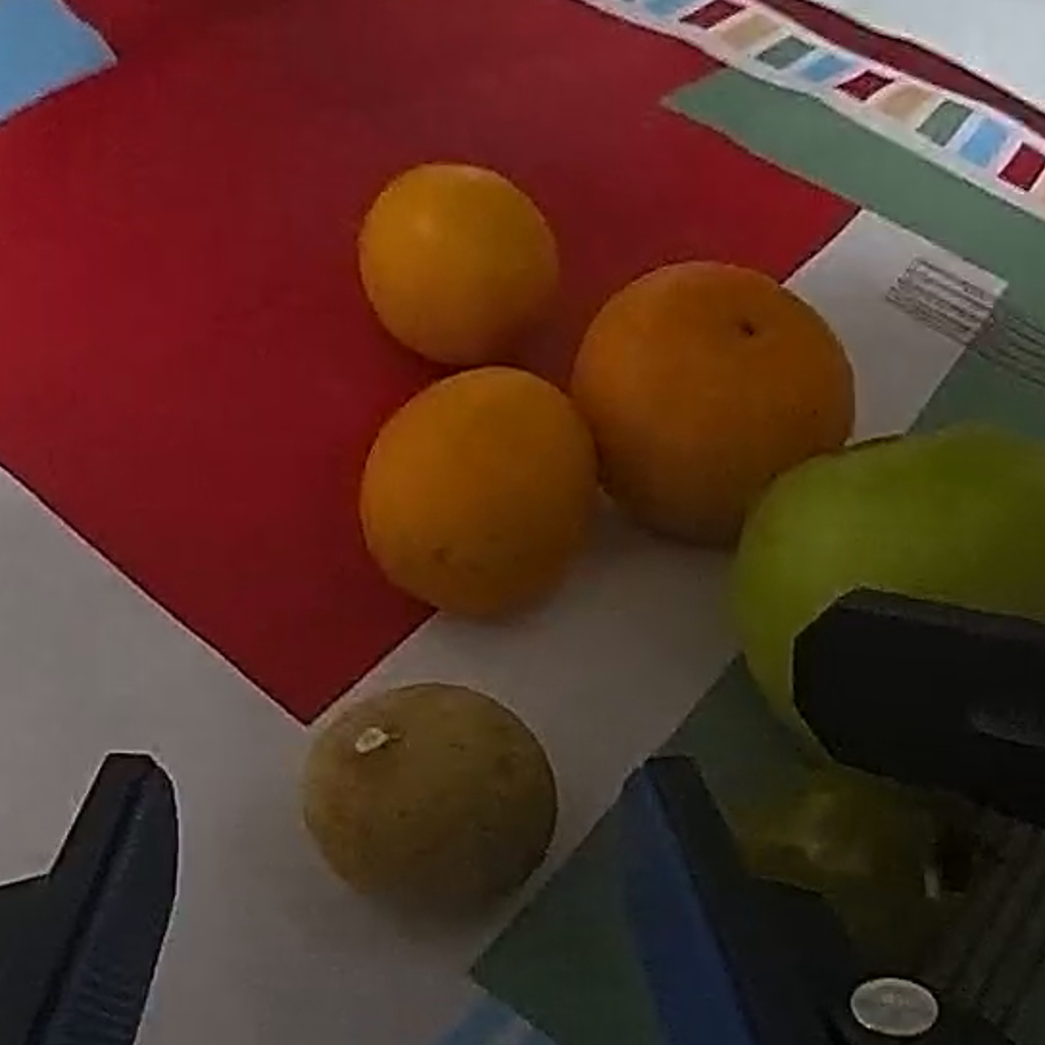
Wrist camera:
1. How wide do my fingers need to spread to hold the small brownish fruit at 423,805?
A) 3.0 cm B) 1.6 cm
A
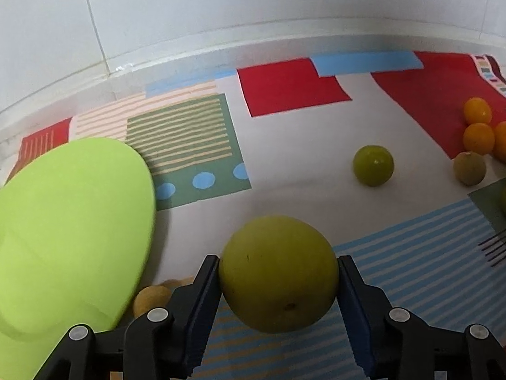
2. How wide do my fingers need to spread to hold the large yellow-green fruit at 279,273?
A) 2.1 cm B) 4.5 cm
B
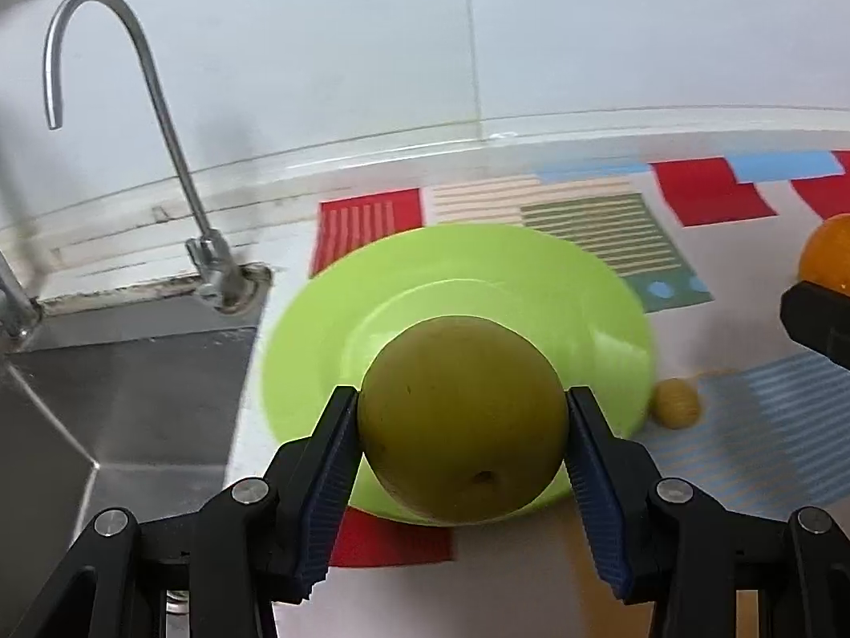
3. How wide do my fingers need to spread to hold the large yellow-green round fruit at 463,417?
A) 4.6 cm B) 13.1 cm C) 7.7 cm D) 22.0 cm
A
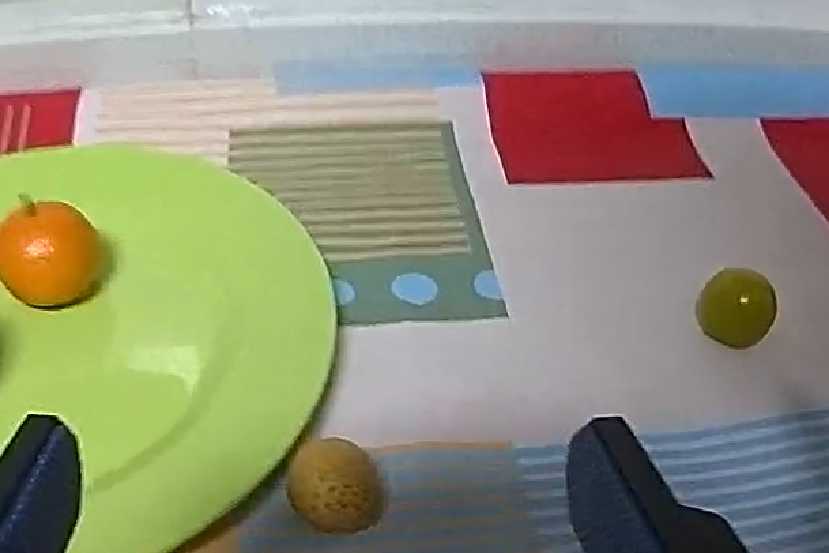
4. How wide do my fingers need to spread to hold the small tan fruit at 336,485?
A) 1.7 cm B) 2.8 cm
B
